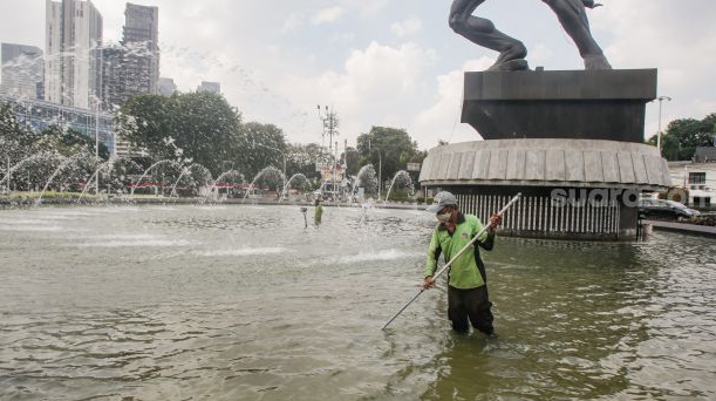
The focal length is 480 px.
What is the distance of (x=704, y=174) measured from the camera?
57.7 m

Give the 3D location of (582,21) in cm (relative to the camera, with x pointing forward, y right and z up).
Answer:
(1496, 700, 556)

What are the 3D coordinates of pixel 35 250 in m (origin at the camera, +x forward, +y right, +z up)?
(10.61, -7.10, -1.10)

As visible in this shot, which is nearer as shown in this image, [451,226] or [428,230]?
[451,226]

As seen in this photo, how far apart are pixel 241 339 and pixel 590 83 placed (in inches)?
508

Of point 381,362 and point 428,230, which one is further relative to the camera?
point 428,230

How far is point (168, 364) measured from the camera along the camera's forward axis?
419cm

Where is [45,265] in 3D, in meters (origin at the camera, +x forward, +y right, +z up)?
(8.74, -5.67, -1.18)

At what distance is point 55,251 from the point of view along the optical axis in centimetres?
1050

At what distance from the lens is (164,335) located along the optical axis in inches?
195

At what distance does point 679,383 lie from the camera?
13.0 ft

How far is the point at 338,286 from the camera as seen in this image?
24.5 feet

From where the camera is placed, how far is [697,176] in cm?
5826

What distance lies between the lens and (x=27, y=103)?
51.9m

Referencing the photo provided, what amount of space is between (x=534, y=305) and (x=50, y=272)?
771 cm

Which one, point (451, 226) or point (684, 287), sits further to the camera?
point (684, 287)

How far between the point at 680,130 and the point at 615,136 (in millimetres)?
68567

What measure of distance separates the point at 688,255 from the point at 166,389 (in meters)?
12.8

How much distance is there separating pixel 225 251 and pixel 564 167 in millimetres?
8736

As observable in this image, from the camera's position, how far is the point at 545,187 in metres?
13.3

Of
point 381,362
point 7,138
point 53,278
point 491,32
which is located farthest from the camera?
point 7,138

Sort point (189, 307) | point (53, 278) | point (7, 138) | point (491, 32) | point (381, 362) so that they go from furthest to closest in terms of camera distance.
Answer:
1. point (7, 138)
2. point (491, 32)
3. point (53, 278)
4. point (189, 307)
5. point (381, 362)

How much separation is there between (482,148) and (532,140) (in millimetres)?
1379
